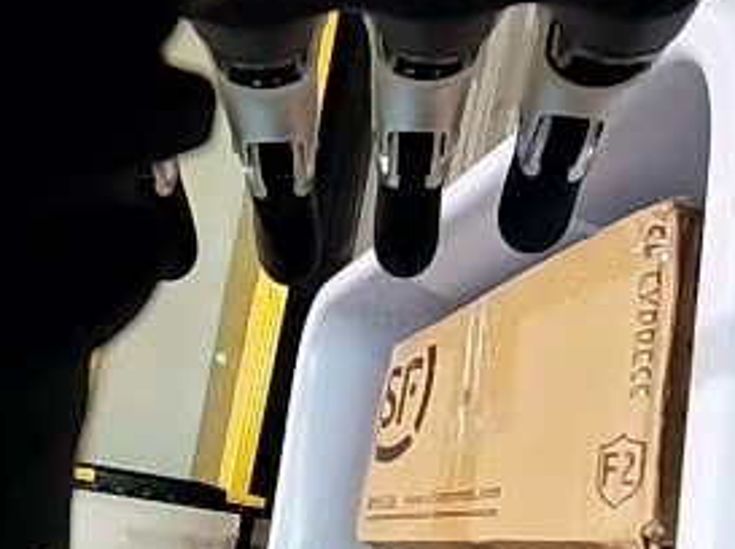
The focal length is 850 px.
Measured from the camera, point (590, 57) is 11.8 cm away.
Measured from the camera, point (491, 539) is 31.2 cm away.
Measured from the camera, point (284, 138) is 14.9 cm away.
Measured from the camera, point (655, 515) is 23.4 cm away.
Measured from the camera, point (553, 534) is 27.6 cm away.
Measured from the camera, point (658, 106) is 24.8 cm away.
